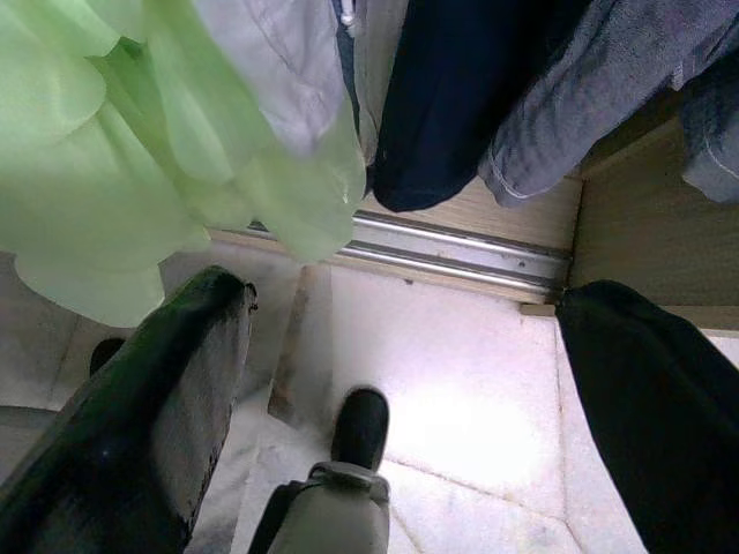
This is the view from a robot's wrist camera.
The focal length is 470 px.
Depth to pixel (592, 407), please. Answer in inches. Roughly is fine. about 3 inches
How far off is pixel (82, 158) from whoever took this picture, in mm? about 174 millimetres
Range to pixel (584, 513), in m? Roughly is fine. about 0.62 metres
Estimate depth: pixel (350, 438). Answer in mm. about 592 millimetres
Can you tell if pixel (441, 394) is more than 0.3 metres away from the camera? yes
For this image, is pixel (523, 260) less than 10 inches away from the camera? no
